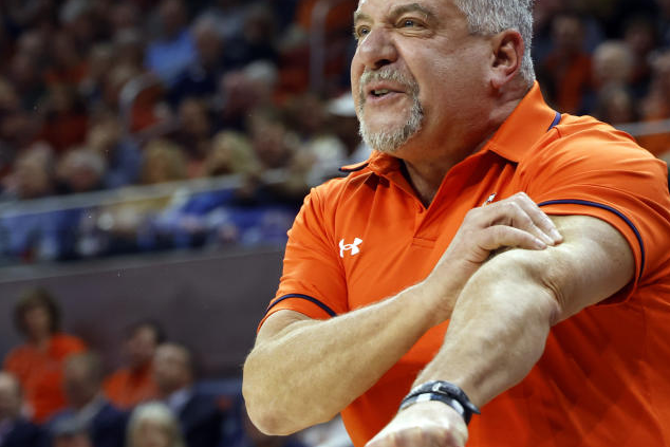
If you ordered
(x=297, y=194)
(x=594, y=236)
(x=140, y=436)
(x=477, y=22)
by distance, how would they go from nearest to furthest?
1. (x=594, y=236)
2. (x=477, y=22)
3. (x=140, y=436)
4. (x=297, y=194)

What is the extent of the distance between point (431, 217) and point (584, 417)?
66cm

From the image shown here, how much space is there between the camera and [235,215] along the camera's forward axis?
684 inches

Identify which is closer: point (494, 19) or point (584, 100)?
point (494, 19)

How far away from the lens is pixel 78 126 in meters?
22.3

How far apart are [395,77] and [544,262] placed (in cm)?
110

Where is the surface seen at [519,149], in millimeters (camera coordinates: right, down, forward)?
(325, -130, 4570)

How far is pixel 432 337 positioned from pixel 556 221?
40 centimetres

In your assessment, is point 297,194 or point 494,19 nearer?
point 494,19

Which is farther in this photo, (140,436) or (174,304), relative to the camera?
(174,304)

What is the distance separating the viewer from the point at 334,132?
17.0m

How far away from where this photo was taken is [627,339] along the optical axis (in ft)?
13.6

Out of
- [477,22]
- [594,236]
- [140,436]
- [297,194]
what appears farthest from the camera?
[297,194]

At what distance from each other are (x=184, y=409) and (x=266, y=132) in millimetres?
3216

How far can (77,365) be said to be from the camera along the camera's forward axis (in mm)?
16050

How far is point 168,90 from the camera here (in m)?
22.0

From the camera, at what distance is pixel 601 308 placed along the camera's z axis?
4098 millimetres

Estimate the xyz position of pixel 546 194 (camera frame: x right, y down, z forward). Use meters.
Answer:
(0.34, -0.05, 4.15)

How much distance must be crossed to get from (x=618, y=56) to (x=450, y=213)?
11792mm

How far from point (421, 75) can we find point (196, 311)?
12917mm

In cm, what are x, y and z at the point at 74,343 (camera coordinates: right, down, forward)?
(-176, 82, 1755)

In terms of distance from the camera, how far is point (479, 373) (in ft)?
11.3

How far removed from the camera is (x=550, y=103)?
16.2m
